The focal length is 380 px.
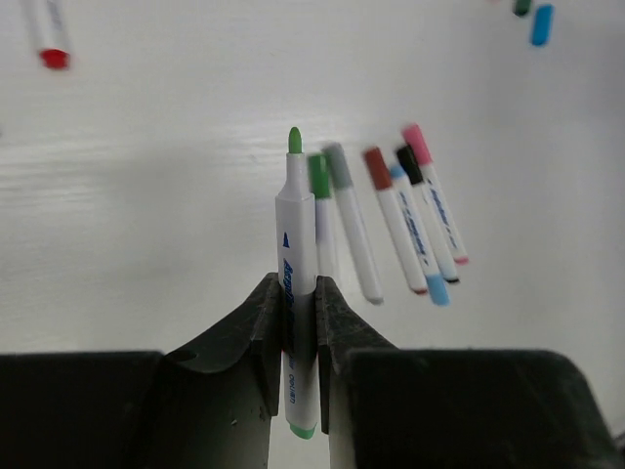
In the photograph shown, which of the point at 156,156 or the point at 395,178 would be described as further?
the point at 395,178

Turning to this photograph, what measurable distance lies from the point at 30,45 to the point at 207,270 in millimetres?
146

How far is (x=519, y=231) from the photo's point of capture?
13.77 inches

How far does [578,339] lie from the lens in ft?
1.35

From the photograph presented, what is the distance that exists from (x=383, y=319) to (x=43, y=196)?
238 millimetres

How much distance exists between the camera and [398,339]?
1.020 feet

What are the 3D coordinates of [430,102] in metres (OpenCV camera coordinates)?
(0.087, -0.105, 0.290)

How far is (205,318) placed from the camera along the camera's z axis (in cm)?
24.4

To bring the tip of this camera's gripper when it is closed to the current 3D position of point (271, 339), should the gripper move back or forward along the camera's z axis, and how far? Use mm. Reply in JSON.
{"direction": "back", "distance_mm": 50}

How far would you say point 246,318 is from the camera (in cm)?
9.9

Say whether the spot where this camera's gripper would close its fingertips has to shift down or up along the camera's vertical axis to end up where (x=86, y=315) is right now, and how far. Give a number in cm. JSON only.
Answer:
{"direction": "down", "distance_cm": 2.6}

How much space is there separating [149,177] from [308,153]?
10.0 centimetres

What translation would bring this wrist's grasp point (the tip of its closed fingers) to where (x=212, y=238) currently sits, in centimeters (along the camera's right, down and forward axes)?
(-5.8, -1.7, 8.9)

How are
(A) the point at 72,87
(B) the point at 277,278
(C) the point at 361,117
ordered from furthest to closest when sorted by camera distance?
(C) the point at 361,117 → (A) the point at 72,87 → (B) the point at 277,278

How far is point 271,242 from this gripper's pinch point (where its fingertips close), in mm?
109

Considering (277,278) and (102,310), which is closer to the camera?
(277,278)

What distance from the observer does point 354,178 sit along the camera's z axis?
0.27 metres

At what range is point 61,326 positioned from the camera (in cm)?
21.2

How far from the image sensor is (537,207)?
0.36 m

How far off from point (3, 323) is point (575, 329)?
0.49m

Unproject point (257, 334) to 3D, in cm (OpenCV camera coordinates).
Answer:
(-1.3, 2.2, 8.8)

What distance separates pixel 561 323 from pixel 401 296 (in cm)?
21.2

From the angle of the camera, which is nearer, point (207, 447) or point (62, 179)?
point (207, 447)

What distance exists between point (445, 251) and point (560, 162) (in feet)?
0.52

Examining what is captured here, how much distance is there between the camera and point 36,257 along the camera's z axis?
0.20 m

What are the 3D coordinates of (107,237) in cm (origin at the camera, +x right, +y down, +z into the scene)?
(-11.7, -0.1, 21.5)

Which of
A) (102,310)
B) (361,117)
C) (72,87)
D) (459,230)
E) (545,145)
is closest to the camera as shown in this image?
(72,87)
